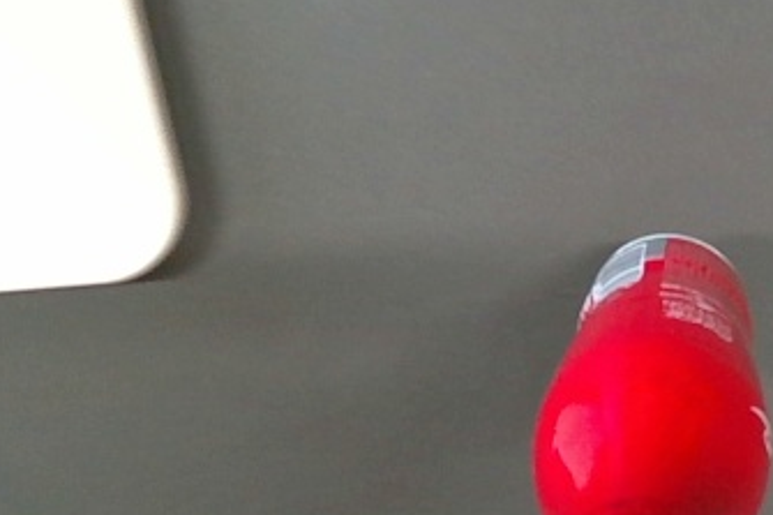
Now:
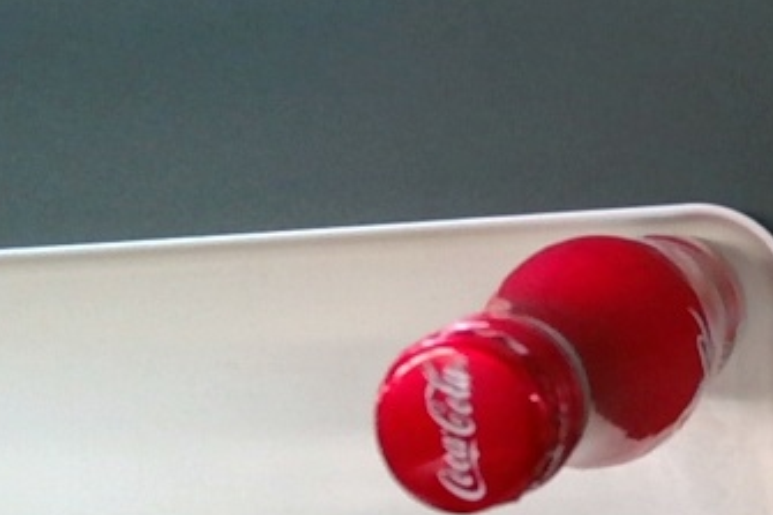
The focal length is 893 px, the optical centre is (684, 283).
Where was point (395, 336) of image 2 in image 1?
out of view
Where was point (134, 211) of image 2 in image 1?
out of view
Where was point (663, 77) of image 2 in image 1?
out of view
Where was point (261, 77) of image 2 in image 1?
out of view
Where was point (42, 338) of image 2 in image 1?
out of view
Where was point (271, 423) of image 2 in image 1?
out of view
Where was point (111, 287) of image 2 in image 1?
out of view
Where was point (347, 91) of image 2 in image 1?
out of view
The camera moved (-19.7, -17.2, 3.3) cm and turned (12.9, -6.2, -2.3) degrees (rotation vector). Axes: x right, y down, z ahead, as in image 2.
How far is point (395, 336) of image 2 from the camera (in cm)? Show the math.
In image 1: out of view, so can't triangulate
Depth ≈ 31.7 cm
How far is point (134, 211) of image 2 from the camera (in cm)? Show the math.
In image 1: out of view, so can't triangulate
Depth ≈ 32.7 cm
